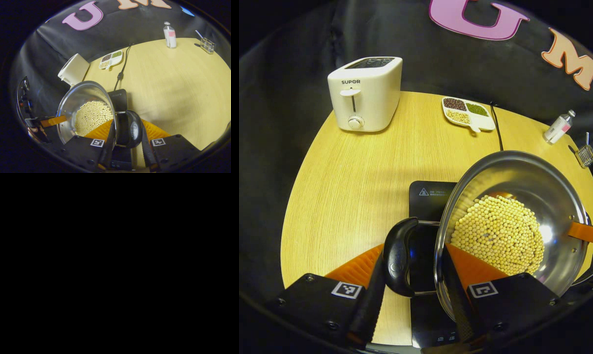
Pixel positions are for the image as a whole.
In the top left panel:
whats closer to the camera point (124, 59) or point (79, 120)
=> Point (79, 120).
whats closer to the camera point (71, 95) or point (141, 64)
=> Point (71, 95).
whats closer to the camera point (137, 88) or point (62, 72)
=> Point (137, 88).
Give the depth of point (61, 77) relative to the camera. Report lengths in cm. Roughly is fine.
=> 40cm.
